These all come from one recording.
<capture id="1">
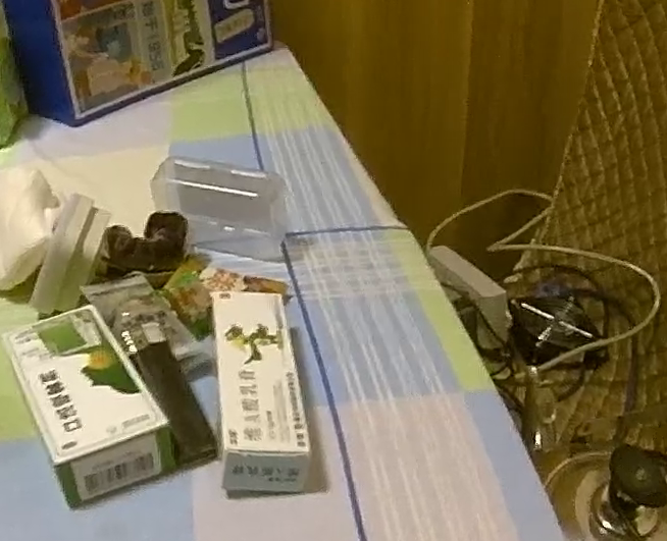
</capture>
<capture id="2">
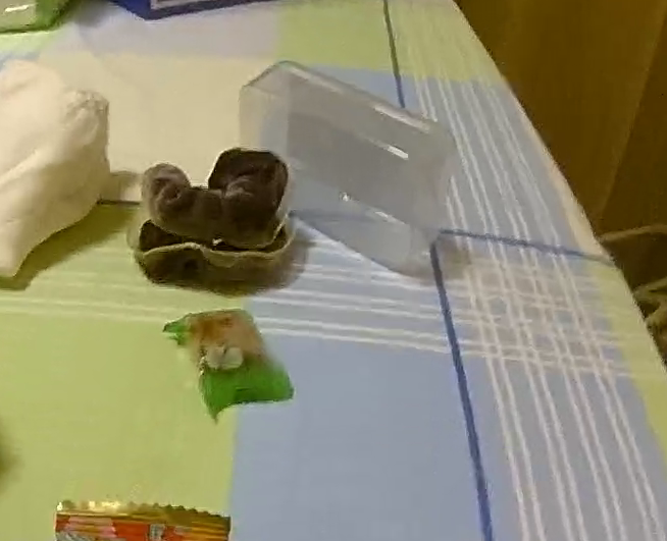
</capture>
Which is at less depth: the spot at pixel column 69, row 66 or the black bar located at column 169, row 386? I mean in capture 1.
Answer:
The black bar located at column 169, row 386
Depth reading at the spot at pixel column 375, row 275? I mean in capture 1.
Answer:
508 mm
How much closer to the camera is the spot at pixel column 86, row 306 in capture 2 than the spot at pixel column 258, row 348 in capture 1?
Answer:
127 mm
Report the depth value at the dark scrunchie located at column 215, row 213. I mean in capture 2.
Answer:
276 mm
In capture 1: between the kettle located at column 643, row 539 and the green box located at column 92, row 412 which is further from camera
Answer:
The kettle
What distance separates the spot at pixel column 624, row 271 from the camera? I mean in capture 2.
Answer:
921 mm
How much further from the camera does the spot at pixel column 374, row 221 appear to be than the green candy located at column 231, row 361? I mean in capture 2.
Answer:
77 mm
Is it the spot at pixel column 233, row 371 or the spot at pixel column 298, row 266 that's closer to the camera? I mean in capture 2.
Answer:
The spot at pixel column 233, row 371
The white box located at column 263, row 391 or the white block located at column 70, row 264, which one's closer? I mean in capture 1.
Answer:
The white box
